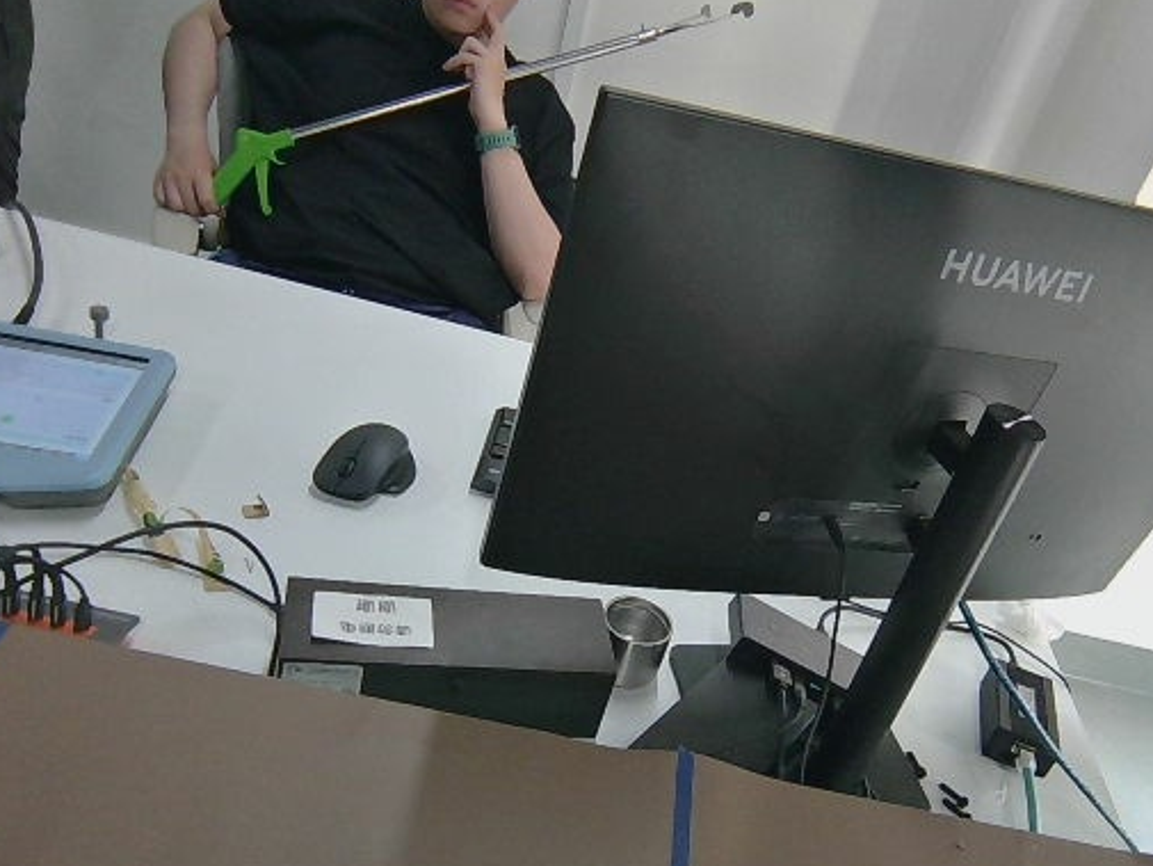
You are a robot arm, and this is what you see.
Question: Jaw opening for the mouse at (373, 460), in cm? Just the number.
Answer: 8.2

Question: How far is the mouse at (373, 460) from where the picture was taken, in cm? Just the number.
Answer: 92.1

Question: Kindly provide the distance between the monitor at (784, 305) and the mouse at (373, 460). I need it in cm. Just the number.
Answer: 46.6

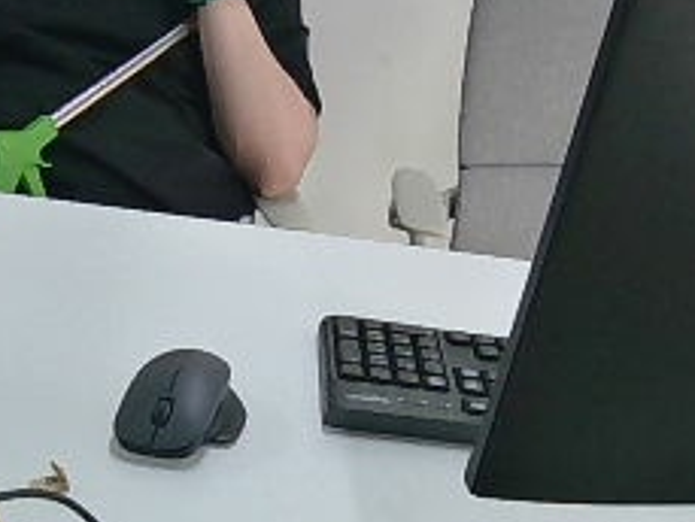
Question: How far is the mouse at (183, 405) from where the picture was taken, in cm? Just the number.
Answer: 84.1

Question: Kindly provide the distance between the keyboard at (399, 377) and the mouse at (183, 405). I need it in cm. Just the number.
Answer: 16.6

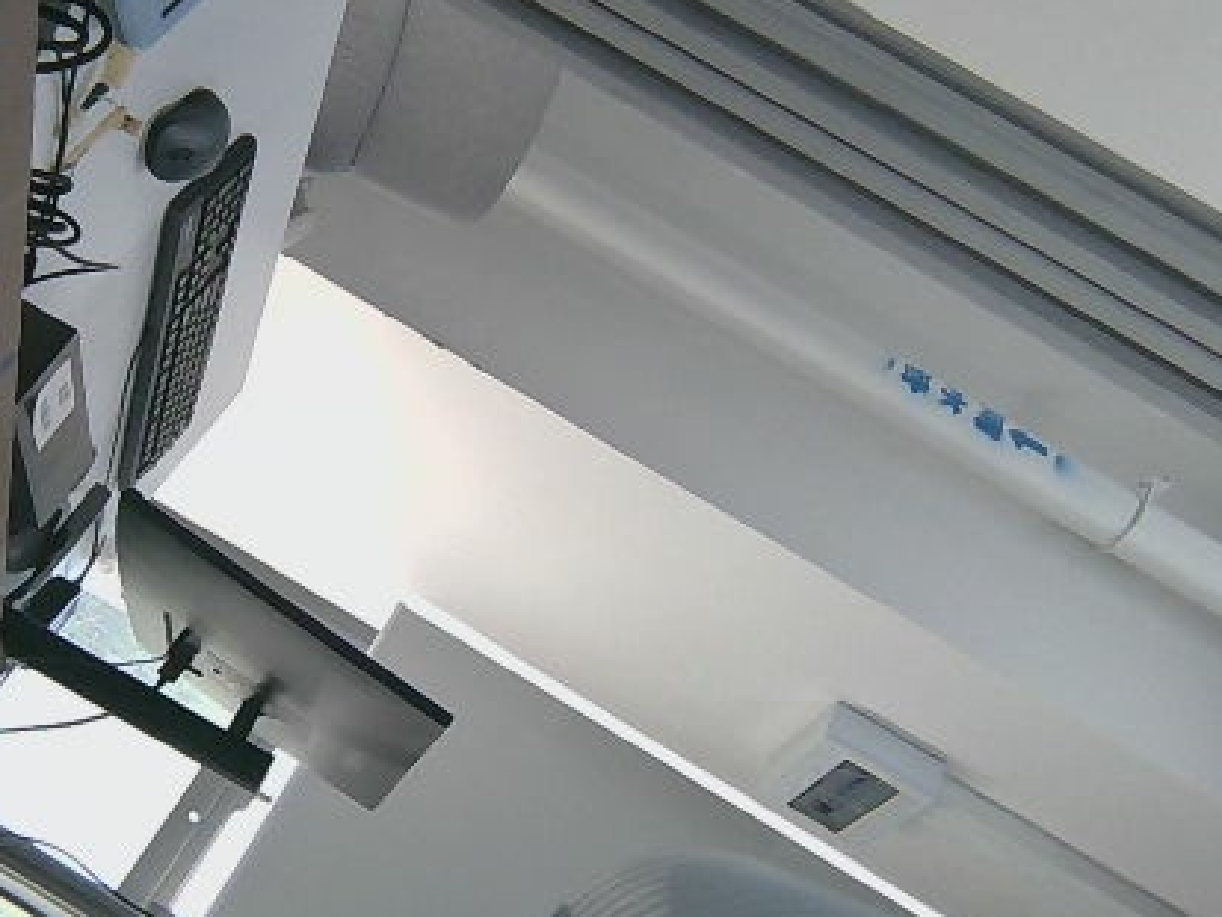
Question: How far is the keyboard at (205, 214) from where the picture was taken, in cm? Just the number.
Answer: 126.4

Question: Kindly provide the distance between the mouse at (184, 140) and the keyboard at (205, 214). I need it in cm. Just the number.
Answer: 15.9

